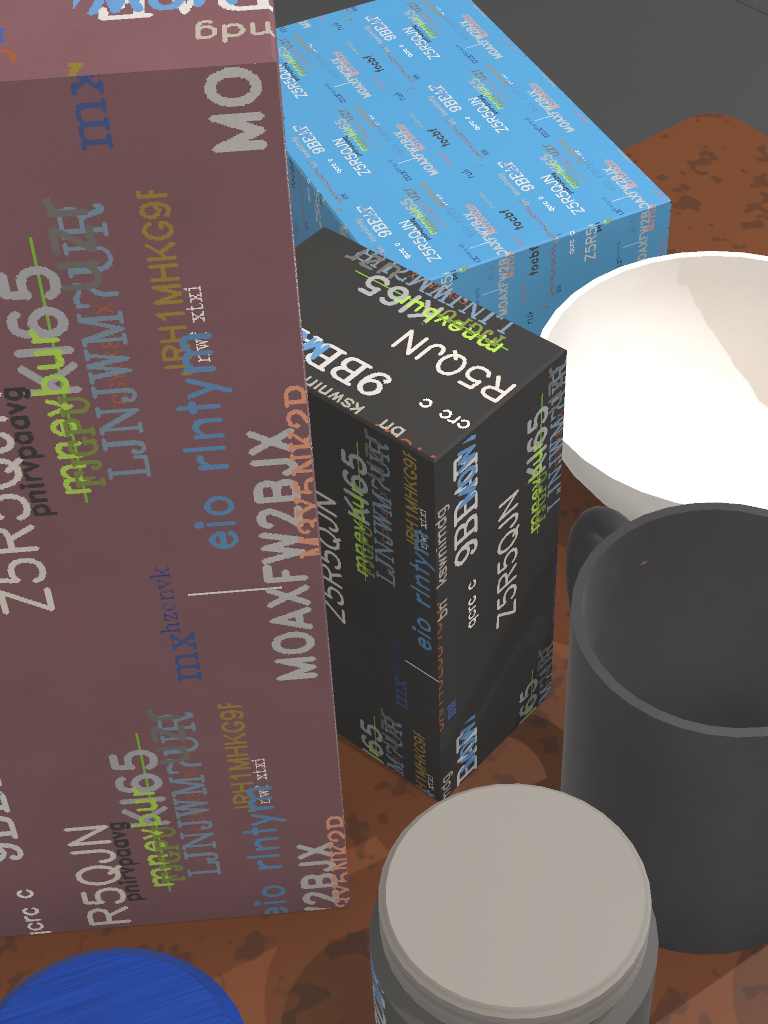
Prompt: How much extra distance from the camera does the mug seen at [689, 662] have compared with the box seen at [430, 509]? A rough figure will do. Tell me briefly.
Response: Something like 86 millimetres.

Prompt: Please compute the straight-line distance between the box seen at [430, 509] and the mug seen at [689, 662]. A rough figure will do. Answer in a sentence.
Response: I get 131 millimetres.

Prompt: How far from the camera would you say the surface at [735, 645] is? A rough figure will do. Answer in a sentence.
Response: That's 585 millimetres.

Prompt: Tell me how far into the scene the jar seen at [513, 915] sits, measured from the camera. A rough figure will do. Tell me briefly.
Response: About 457 millimetres.

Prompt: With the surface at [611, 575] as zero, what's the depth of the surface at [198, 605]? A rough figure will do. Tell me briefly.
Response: Something like -74 millimetres.

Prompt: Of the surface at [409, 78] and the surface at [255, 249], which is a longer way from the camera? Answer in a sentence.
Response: I think the surface at [409, 78].

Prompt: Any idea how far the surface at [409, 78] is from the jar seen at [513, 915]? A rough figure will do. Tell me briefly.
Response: Approximately 449 millimetres.

